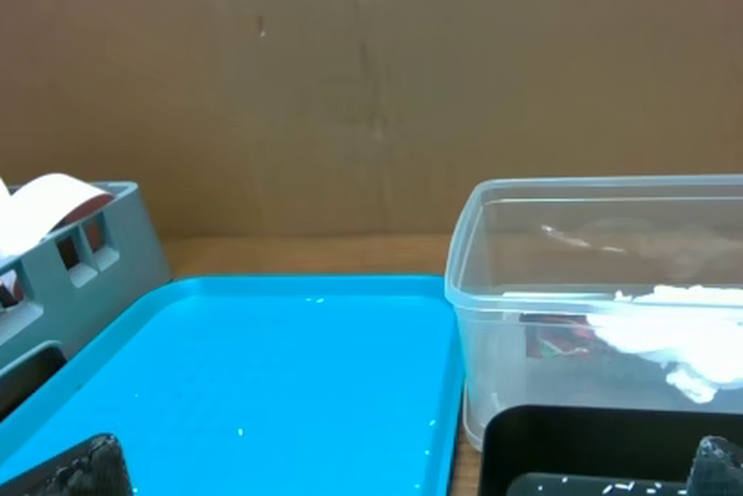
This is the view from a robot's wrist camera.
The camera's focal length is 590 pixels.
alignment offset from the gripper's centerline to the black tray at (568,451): right: 8.8 cm, then down: 15.9 cm
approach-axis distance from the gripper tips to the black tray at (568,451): 17.4 cm
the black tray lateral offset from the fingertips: right: 8.8 cm
